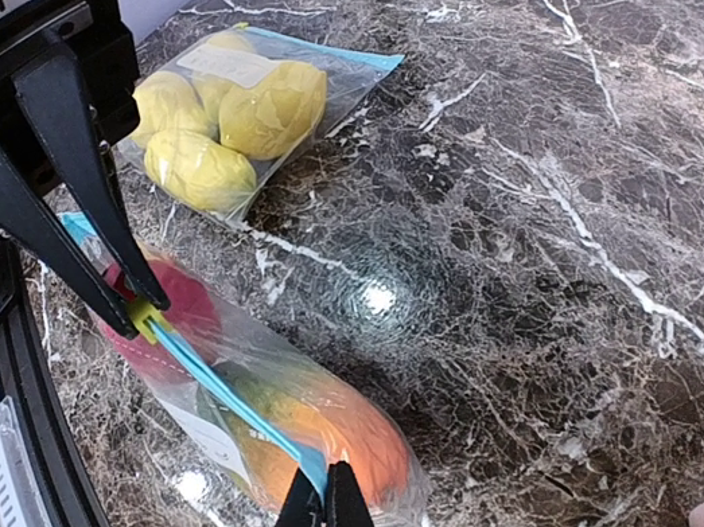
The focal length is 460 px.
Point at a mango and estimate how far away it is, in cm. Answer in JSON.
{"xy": [209, 176], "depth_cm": 28.3}
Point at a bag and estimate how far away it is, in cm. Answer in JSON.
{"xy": [233, 106], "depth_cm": 30.5}
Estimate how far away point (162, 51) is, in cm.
53.0
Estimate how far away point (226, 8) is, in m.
0.520
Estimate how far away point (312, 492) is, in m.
0.079
